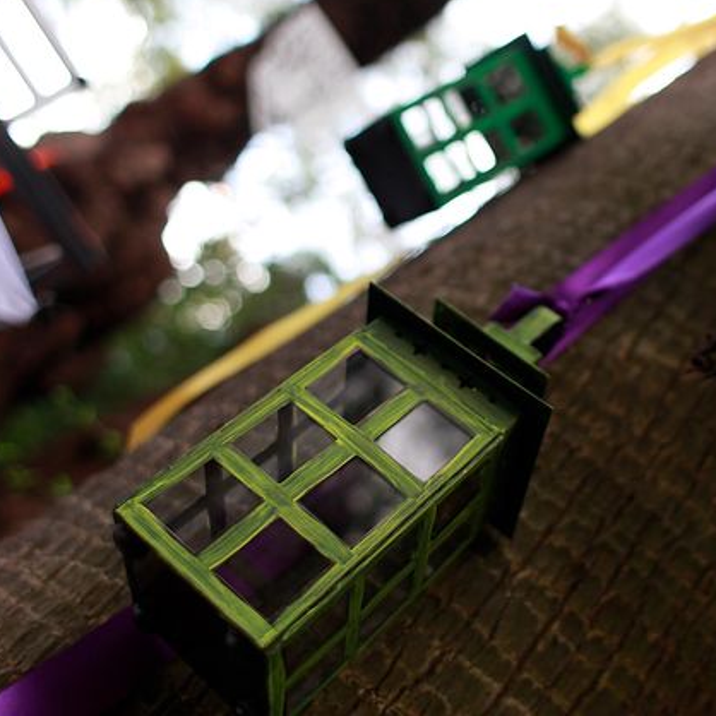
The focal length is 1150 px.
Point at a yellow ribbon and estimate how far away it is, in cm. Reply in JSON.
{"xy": [238, 360], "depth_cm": 60.8}
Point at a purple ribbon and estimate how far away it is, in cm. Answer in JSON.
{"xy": [677, 221], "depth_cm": 47.9}
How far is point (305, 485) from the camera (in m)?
0.35
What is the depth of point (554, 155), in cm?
57.1
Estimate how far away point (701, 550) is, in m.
0.44
